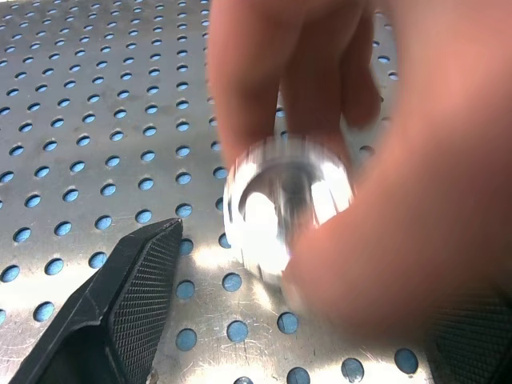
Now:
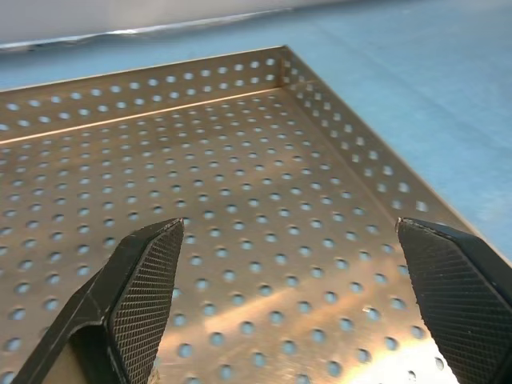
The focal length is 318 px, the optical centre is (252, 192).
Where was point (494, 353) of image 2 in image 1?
on the gripper
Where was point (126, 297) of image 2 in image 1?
on the gripper
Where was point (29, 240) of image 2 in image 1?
[149, 87]
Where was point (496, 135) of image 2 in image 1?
out of view
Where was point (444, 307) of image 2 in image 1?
on the gripper
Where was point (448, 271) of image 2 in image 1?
on the gripper
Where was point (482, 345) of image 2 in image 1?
on the gripper
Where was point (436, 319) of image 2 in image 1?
on the gripper
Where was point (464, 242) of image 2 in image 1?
on the gripper
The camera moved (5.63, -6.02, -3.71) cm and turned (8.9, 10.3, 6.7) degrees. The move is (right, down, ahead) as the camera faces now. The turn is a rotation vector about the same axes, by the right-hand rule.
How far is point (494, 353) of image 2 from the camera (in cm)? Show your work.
Same point in image 1: it moves with the camera, so can't triangulate
Depth ≈ 6.2 cm
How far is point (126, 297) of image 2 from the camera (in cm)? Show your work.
Same point in image 1: it moves with the camera, so can't triangulate
Depth ≈ 6.1 cm
